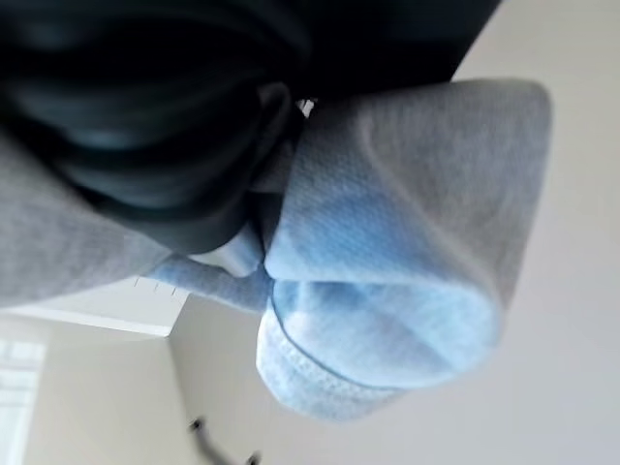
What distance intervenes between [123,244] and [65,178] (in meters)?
0.026

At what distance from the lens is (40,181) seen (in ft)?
0.211

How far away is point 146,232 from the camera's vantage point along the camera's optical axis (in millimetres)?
78

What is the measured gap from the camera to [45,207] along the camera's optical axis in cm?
6.7

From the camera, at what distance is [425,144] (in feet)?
0.245

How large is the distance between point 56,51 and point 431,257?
0.266 ft

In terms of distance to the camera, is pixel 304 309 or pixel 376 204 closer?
pixel 376 204

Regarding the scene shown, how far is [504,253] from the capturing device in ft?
0.265

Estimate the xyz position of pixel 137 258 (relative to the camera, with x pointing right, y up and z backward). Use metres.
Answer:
(-0.050, -0.003, -0.097)

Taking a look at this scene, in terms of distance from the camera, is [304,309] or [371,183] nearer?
[371,183]

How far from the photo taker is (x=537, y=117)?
0.234 ft

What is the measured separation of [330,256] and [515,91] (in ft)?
0.187

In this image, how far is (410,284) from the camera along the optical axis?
0.081 m

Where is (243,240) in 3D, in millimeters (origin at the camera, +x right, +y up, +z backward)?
(-16, 2, -95)

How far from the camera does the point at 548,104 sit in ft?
0.231

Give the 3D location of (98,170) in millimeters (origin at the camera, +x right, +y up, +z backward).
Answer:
(-39, 15, -61)

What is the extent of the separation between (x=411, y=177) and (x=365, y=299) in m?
0.037

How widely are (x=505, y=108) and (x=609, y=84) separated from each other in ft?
2.218

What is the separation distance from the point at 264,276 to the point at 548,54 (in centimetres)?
75.3

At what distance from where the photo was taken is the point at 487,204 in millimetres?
77

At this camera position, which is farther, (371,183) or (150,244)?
(150,244)
